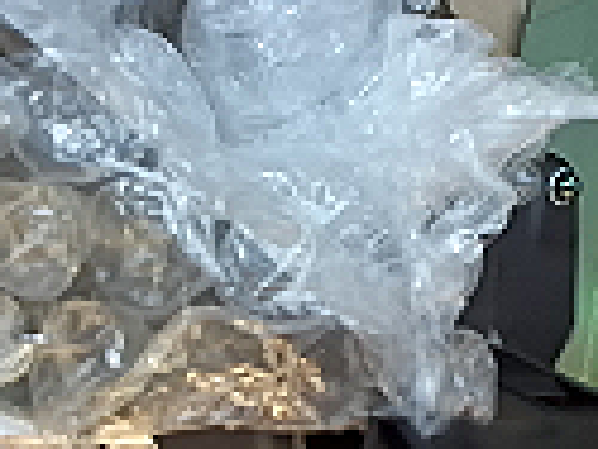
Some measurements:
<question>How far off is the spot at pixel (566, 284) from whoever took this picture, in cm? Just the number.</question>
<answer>58.6</answer>
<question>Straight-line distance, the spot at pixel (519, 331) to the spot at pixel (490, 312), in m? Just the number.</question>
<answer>0.063</answer>
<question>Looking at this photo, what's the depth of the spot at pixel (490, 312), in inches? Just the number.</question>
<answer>21.5</answer>
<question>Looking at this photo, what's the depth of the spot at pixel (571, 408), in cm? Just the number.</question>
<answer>9.0</answer>
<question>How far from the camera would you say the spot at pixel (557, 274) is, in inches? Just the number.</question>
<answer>22.8</answer>
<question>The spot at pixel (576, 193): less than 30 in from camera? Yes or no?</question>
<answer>Yes</answer>
